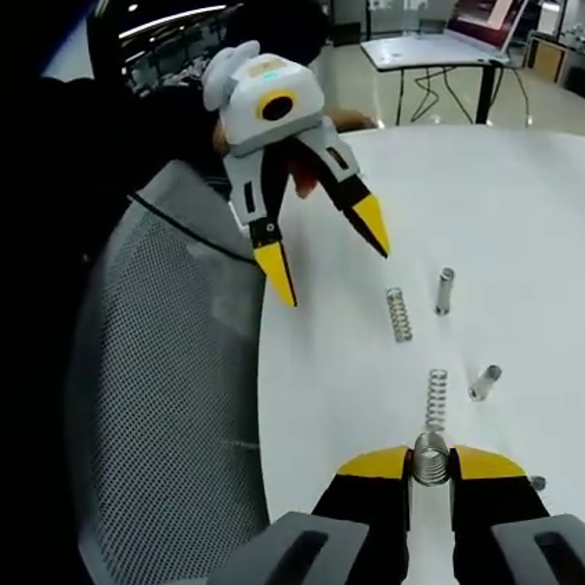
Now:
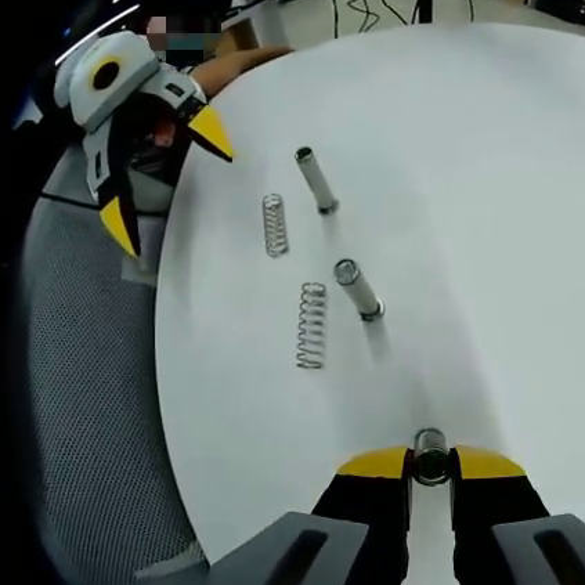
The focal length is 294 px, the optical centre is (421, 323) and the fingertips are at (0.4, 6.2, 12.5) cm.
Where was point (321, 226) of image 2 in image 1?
[437, 323]
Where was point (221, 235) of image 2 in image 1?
[344, 308]
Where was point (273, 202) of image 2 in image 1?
[393, 292]
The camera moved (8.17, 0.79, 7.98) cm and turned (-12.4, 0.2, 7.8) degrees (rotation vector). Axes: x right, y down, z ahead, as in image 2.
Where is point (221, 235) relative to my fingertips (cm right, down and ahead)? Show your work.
Match in image 1: (344, 308)
Lens distortion: too large to triangulate
Estimated depth ≈ 19.6 cm
Right of the camera ≈ -16.6 cm
Down from the camera ≈ -7.3 cm
From the fingertips = (right, down, depth) − fingertips = (-16.6, -7.3, 19.6) − (0.4, 6.2, 12.5) = (-17.0, -13.5, 7.1) cm
Would closing now pinch that exact spot? no
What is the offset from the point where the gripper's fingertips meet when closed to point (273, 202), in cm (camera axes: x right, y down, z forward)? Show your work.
Match in image 1: (393, 292)
Lens distortion: too large to triangulate
Estimated depth ≈ 20.1 cm
Right of the camera ≈ -11.9 cm
Down from the camera ≈ -9.7 cm
From the fingertips = (right, down, depth) − fingertips = (-11.9, -9.7, 20.1) − (0.4, 6.2, 12.5) = (-12.3, -15.9, 7.6) cm
Would closing now pinch that exact spot? no
